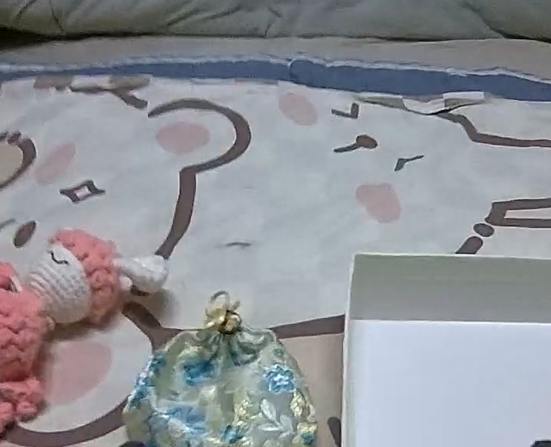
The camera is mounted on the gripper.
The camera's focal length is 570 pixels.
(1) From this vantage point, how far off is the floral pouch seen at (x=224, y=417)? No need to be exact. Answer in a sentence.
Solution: From the look of it, the floral pouch seen at (x=224, y=417) is 247 mm from the camera.
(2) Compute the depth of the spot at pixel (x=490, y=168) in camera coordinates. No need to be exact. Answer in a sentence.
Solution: The spot at pixel (x=490, y=168) has a depth from the camera of 436 mm.
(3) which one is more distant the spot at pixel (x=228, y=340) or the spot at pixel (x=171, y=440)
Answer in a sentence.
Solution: Looking at the spot at pixel (x=228, y=340) and the spot at pixel (x=171, y=440), the one further back is the spot at pixel (x=228, y=340).
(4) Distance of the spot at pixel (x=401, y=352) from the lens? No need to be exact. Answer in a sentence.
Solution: The spot at pixel (x=401, y=352) appears at a camera distance of 299 mm.
